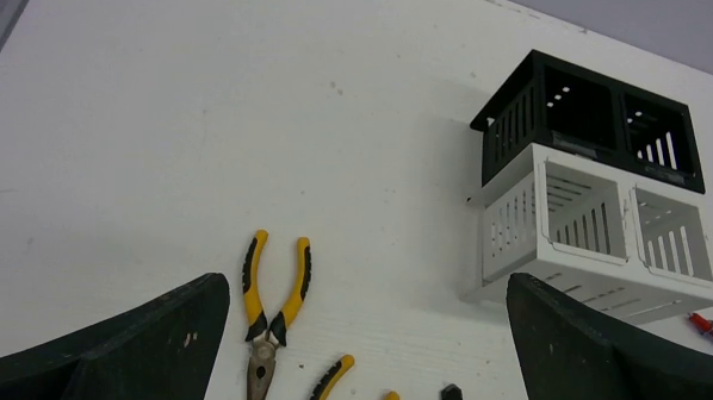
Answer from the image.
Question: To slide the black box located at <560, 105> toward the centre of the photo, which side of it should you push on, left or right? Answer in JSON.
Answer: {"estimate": "right"}

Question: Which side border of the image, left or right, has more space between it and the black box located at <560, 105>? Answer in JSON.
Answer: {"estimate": "left"}

